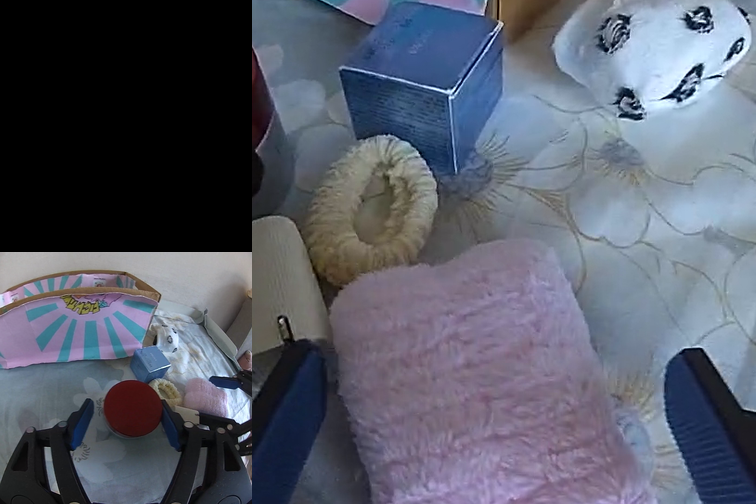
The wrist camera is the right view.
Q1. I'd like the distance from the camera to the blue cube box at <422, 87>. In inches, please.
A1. Looks like 6 inches.

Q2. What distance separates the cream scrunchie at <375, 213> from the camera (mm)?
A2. Looks like 157 millimetres.

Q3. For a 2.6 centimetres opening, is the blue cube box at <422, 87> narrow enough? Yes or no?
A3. No

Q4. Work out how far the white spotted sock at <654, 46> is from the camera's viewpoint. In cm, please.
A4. Roughly 16 centimetres from the viewpoint.

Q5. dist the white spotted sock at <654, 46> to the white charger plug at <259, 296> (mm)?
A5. About 128 millimetres, straight-line.

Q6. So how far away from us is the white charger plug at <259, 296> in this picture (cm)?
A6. It's about 12 centimetres away.

